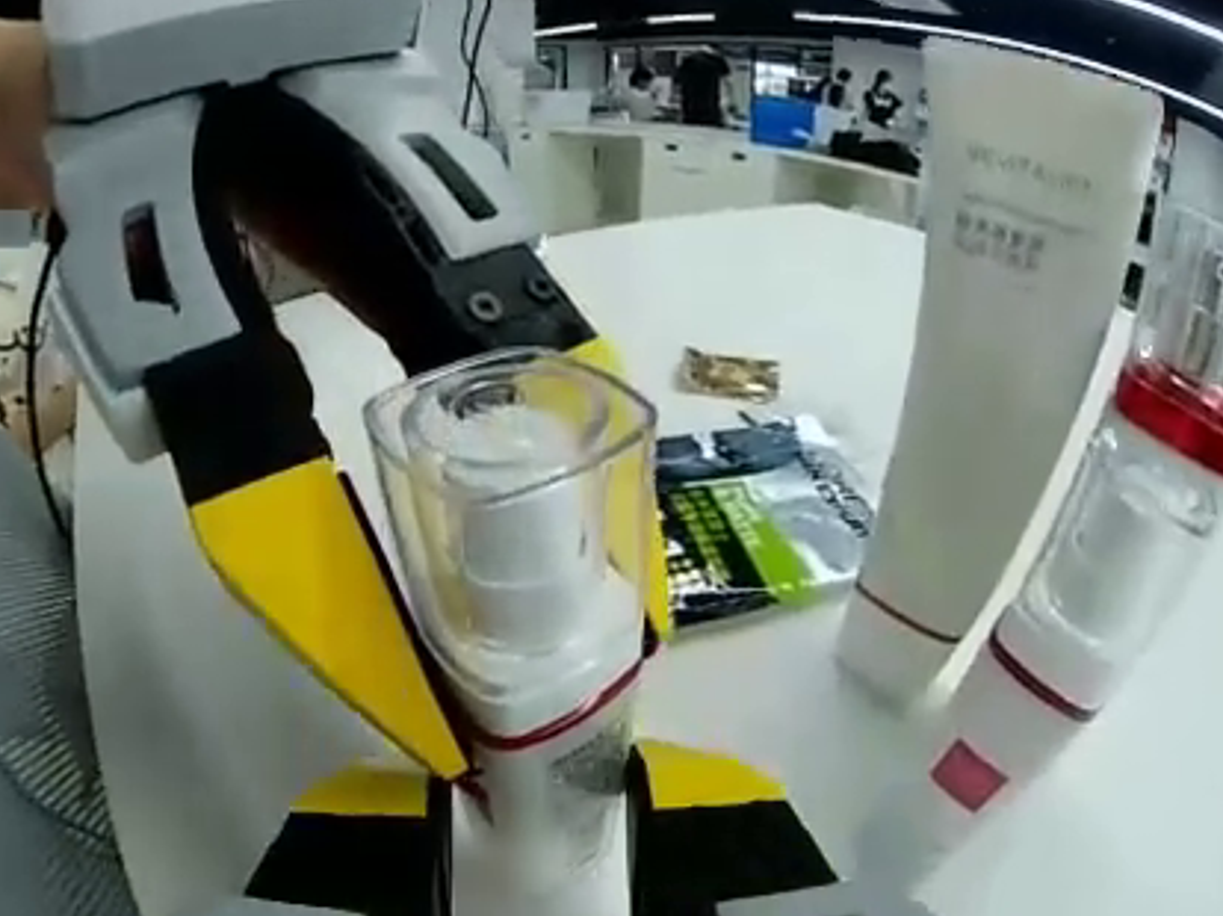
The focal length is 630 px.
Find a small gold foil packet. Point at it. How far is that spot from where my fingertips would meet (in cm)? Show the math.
Where the fingertips would meet: at (594, 733), depth ≈ 12.8 cm
Small gold foil packet: at (722, 373), depth ≈ 37.7 cm
Ahead = object depth − fingertip depth = 37.7 − 12.8 = 24.9 cm
Right of the fingertips ≈ 10.1 cm
Down from the fingertips ≈ -12.1 cm
Straight-line distance = √(ahead² + right² + down²) = √(24.9² + 10.1² + (-12.1)²) = 29.5 cm
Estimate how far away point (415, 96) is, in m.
0.113
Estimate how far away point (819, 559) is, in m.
0.229
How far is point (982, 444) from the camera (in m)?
0.127
